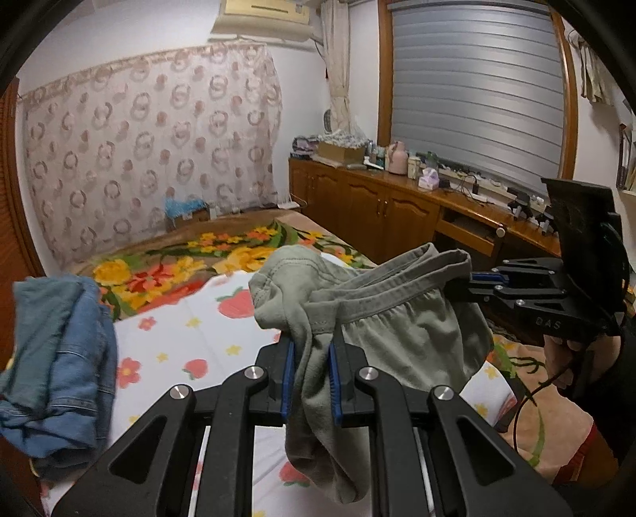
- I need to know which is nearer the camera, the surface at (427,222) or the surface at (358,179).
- the surface at (427,222)
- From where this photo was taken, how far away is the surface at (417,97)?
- 133 cm
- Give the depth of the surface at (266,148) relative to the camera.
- 185 cm
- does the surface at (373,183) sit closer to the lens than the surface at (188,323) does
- no
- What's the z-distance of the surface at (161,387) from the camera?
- 24 cm
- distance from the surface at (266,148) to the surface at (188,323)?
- 187 cm
